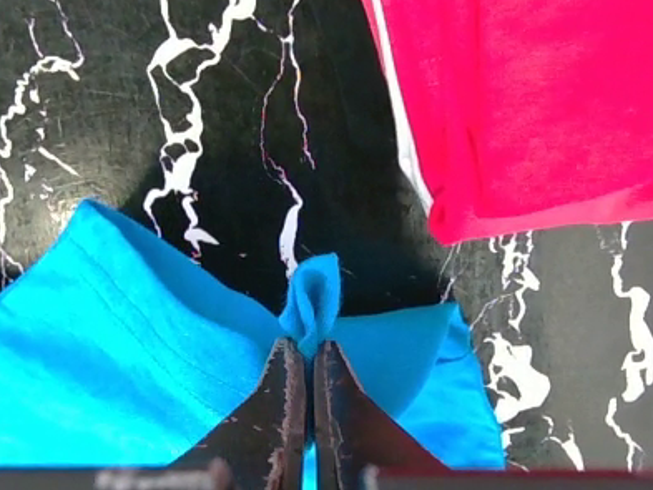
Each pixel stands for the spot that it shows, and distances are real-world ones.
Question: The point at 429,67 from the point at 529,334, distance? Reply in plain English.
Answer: Around 136 mm.

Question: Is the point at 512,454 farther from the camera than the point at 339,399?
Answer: Yes

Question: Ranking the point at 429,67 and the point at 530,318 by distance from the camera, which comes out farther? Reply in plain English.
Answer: The point at 530,318.

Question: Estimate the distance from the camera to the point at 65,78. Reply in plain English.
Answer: I'd say 247 mm.

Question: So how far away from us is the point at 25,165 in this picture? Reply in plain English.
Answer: Maybe 255 mm.

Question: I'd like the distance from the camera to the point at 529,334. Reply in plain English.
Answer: 276 mm, roughly.

